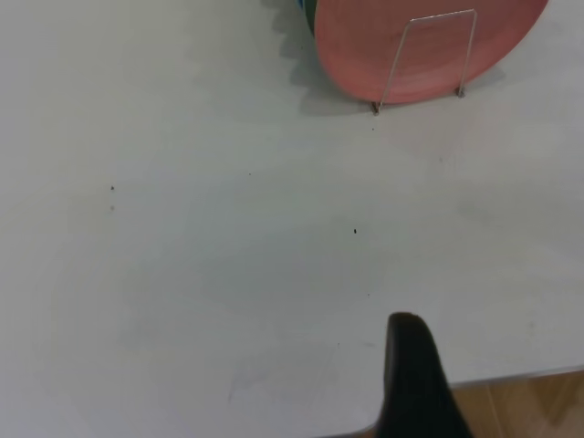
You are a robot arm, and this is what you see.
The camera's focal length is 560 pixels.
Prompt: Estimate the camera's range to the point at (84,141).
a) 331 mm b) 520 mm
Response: b

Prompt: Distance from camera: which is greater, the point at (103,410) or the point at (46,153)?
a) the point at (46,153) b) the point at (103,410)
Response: a

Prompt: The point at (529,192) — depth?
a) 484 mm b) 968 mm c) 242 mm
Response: a

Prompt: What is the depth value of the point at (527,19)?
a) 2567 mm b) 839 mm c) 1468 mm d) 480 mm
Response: d

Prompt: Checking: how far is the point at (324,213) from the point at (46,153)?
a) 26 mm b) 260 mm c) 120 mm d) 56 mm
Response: b

